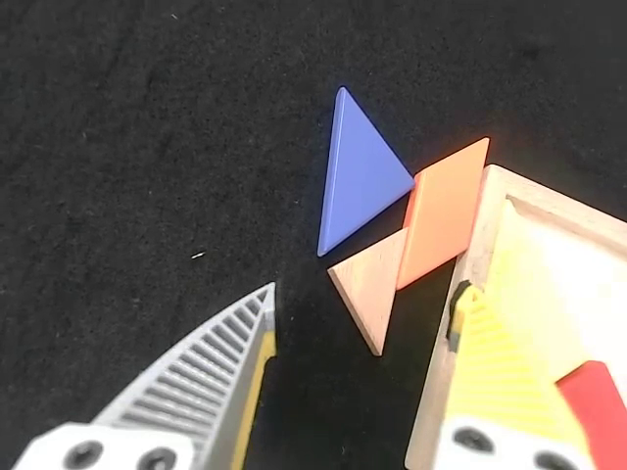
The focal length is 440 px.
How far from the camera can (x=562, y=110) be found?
20.1cm

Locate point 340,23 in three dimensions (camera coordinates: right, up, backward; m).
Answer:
(0.016, 0.086, -0.187)

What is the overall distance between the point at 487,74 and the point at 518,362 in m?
0.144

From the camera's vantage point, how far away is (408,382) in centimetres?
16.0

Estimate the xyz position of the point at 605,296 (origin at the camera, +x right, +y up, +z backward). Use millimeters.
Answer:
(121, -27, -179)

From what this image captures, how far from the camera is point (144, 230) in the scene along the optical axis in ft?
0.500

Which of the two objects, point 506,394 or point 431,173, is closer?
point 506,394

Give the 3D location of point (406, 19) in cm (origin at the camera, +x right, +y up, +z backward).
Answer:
(4.5, 9.1, -19.4)

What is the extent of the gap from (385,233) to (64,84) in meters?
0.128

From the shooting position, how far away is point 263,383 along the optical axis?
14.9 cm

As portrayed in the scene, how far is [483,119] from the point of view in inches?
7.54

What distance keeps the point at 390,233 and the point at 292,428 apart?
0.078 meters

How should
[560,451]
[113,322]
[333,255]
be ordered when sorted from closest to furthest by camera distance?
[560,451] < [113,322] < [333,255]

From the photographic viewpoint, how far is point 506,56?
201 millimetres

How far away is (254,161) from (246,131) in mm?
12

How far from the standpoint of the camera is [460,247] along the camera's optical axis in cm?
16.5

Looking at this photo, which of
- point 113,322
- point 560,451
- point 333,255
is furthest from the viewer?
point 333,255

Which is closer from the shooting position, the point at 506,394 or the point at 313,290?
the point at 506,394

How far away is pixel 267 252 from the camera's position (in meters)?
0.160

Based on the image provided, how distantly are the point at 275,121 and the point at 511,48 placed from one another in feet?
0.383

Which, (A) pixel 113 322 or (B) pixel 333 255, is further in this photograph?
(B) pixel 333 255

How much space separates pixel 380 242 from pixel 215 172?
6.5 centimetres

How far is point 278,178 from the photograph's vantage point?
0.547ft
